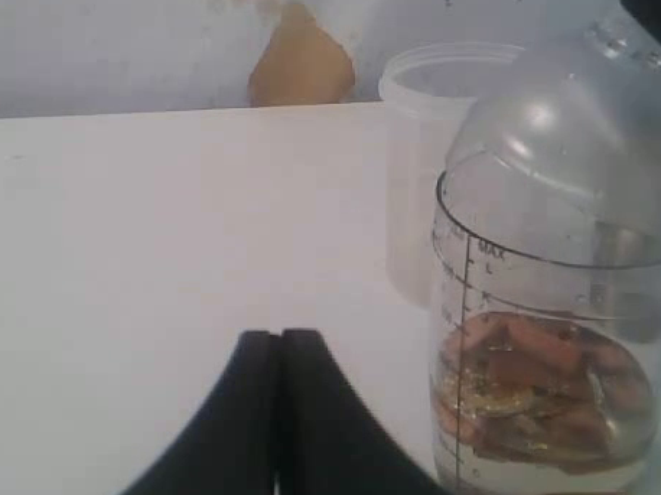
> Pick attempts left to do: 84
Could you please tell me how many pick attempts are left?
84 pick attempts
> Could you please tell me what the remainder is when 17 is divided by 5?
The remainder is 2, because 5 times 3 is 15.
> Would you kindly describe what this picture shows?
A dark gripper reaches over a white surface, with a clear marked container holding reddish-brown pieces on the right, a translucent cup behind it, and a pale wall with a brown patch at the back.
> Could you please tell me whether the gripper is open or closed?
It looks closed.
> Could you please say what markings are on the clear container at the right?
It has dark measuring lines with a scale and the word "MAX".
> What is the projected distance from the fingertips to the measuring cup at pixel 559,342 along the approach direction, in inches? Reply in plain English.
4.1 inches forward.
